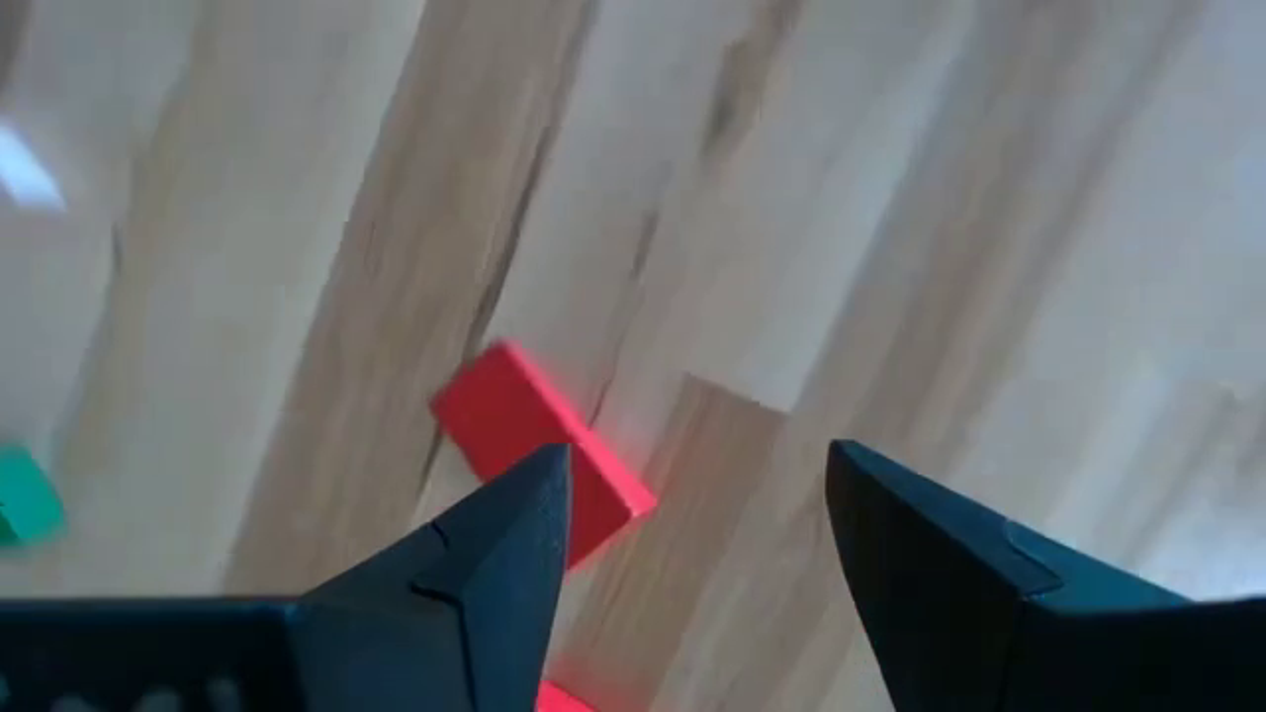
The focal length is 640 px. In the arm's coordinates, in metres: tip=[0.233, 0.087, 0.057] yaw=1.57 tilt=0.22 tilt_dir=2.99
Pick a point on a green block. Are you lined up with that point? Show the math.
Green block: pixel (28, 495)
Going straight down, the gripper lands at: (675, 388)
Gap right in the image ≈ -0.174 m
Gap up in the image ≈ -0.026 m
Image right, in the arm's axes = (cos(yaw), sin(yaw)) = (cos(1.57), sin(1.57)) = (0.001, 1.000)
Image up, in the arm's axes = (-sin(yaw), cos(yaw)) = (-1.000, 0.001)
Move = gap right * image right + gap up * image up = -0.174 * (0.001, 1.000) + (-0.026) * (-1.000, 0.001) = (0.026, -0.174) m
Target = tip + move = (0.233, 0.087) + (0.026, -0.174) = (0.259, -0.087) m
Length of the move = sqrt(0.026^2 + (-0.174)^2) = 0.176 m
Lined up (within 0.02 m)? 0.176 >= 0.02, so no
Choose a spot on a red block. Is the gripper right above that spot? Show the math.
Red block: pixel (503, 414)
Going straight down, the gripper lands at: (675, 388)
Gap right in the image ≈ -0.046 m
Gap up in the image ≈ -0.005 m
Image right, in the arm's axes = (cos(yaw), sin(yaw)) = (cos(1.57), sin(1.57)) = (0.001, 1.000)
Image up, in the arm's axes = (-sin(yaw), cos(yaw)) = (-1.000, 0.001)
Move = gap right * image right + gap up * image up = -0.046 * (0.001, 1.000) + (-0.005) * (-1.000, 0.001) = (0.005, -0.046) m
Target = tip + move = (0.233, 0.087) + (0.005, -0.046) = (0.238, 0.041) m
Length of the move = sqrt(0.005^2 + (-0.046)^2) = 0.046 m
Lined up (within 0.02 m)? 0.046 >= 0.02, so no
